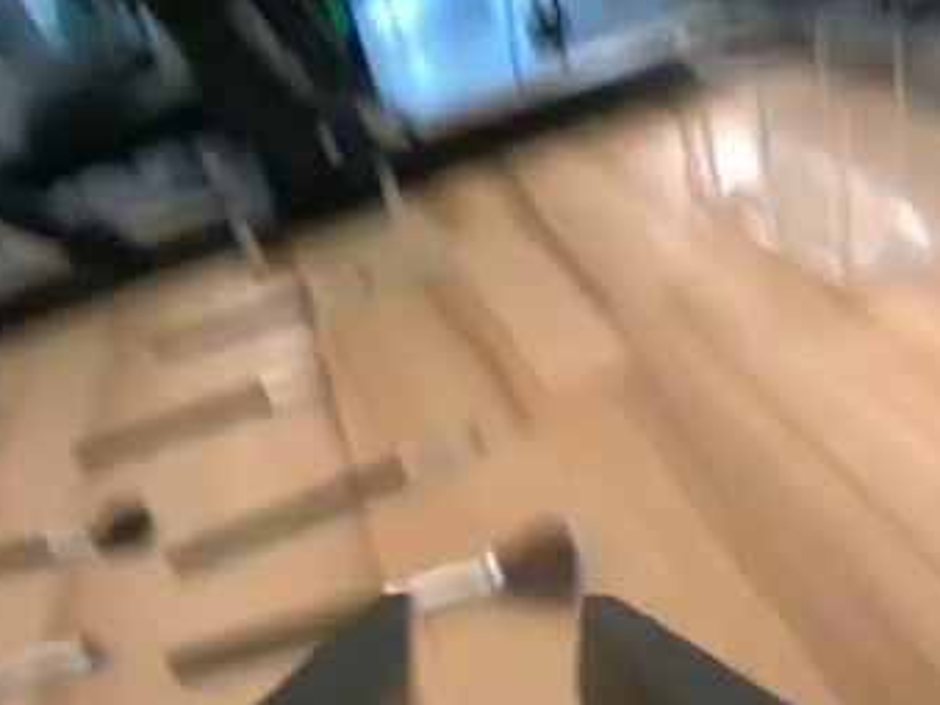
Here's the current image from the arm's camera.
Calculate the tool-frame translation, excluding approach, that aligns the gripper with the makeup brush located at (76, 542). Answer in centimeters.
left by 16.5, down by 11.4
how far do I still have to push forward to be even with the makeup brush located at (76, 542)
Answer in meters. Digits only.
0.276
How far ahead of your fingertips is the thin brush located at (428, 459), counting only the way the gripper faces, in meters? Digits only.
0.266
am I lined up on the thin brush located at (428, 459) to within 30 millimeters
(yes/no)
no
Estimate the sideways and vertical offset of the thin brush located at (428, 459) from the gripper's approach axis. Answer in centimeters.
left by 0.6, down by 7.1
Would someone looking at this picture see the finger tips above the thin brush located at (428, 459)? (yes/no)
no
